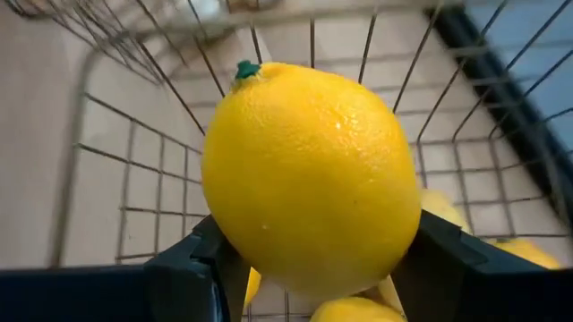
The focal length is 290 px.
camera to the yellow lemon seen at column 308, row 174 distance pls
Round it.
approximately 6 cm
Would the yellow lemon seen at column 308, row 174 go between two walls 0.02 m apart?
nope
